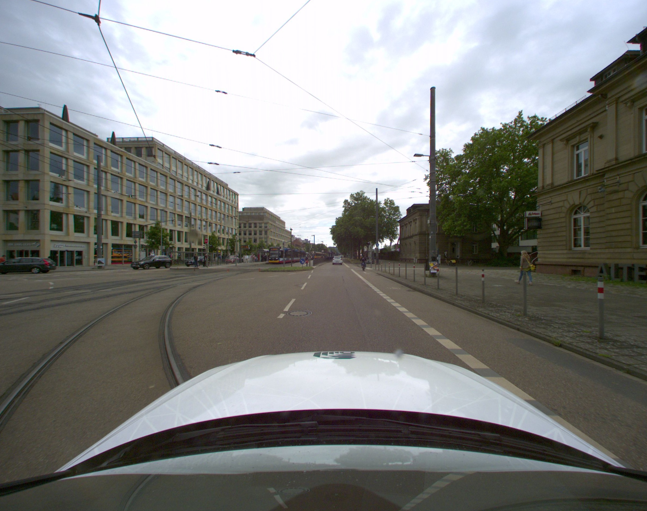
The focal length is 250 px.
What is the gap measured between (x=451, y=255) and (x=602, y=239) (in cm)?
3206

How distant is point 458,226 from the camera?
35629mm

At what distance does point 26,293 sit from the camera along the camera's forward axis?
36.8ft

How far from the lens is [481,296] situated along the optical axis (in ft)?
30.9

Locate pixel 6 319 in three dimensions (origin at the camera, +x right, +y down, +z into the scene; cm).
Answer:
(-790, 158, 654)

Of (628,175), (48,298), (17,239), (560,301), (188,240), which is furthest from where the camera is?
(188,240)

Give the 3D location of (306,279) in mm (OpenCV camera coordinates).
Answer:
(-1149, 1623, 17626)

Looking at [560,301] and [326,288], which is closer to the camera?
[560,301]

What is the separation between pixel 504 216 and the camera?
127 feet

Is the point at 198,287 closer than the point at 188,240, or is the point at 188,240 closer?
the point at 198,287

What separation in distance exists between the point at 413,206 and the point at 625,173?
1556 inches

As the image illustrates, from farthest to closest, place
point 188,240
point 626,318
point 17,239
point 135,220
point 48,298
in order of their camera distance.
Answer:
point 188,240
point 135,220
point 17,239
point 48,298
point 626,318

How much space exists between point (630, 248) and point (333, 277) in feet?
53.2

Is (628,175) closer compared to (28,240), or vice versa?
(628,175)

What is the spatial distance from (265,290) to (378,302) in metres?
5.46

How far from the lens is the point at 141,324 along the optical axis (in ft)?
19.4

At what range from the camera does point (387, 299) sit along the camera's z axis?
926cm

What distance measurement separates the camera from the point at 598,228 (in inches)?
548

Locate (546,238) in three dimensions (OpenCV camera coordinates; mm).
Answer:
(15897, -1210, 17540)

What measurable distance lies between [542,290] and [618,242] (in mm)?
6470

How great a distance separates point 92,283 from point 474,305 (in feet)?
63.3

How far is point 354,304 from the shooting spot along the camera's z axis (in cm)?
827

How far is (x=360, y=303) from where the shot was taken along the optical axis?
855cm
